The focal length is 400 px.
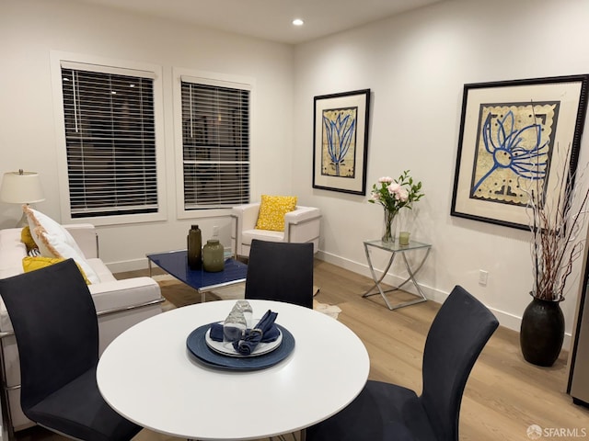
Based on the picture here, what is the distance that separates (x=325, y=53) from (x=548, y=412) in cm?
418

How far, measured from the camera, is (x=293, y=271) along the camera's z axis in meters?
2.33

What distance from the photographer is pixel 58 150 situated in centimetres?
399

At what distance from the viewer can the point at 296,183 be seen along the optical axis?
18.3 ft

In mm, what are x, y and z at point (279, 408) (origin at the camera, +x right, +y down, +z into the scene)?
(-43, 535, 1147)

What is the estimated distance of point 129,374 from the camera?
4.24ft

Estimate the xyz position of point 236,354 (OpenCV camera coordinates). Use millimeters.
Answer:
(-199, 457, 1375)

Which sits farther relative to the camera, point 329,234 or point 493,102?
point 329,234

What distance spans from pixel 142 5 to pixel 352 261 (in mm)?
3496

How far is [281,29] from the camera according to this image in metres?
4.62

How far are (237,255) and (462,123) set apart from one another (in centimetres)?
277

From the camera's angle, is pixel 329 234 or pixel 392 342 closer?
pixel 392 342

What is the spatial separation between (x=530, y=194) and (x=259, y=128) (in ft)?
10.9

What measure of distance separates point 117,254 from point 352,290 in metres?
2.61

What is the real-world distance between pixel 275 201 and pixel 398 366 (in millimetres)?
2691

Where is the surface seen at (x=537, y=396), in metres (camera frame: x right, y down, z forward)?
(1.47, 1.06, 2.43)

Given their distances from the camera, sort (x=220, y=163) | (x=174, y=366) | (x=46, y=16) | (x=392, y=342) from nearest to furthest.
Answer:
(x=174, y=366) → (x=392, y=342) → (x=46, y=16) → (x=220, y=163)

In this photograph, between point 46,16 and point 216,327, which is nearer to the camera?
point 216,327

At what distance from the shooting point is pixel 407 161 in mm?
4055

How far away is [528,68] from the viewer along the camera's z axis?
304 centimetres

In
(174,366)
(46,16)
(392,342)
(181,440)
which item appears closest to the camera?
(174,366)

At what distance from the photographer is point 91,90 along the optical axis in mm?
4141

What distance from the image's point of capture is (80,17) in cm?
394
